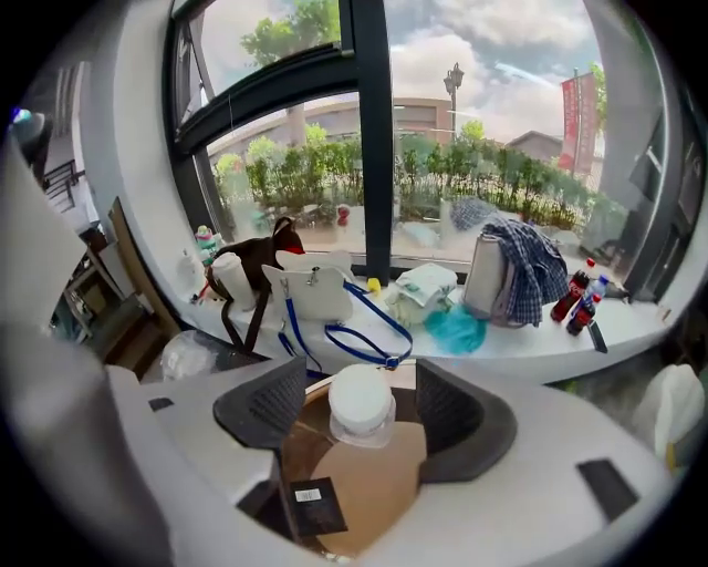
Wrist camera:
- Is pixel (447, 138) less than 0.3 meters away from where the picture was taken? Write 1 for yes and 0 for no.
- 0
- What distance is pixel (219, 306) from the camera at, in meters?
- About 0.521 meters.
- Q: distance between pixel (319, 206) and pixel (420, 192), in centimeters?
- About 45.2 centimeters.
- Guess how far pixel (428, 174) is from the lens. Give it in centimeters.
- About 52.3 centimeters.
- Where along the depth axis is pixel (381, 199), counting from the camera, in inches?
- About 16.1 inches.
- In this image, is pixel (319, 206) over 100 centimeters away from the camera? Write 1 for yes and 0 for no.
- 0
